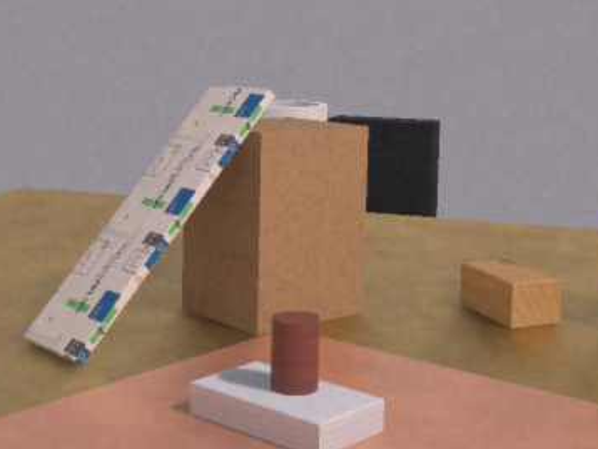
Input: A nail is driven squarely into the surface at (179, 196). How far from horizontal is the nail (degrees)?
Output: 42 deg
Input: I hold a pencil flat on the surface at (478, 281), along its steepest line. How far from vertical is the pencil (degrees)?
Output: 1 deg
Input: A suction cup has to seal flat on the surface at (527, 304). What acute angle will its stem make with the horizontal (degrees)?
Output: 0 deg
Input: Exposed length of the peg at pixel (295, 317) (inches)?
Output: 1 inch
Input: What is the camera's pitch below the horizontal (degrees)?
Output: 10 deg
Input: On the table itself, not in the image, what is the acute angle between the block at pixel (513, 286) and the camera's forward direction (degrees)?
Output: 22 deg
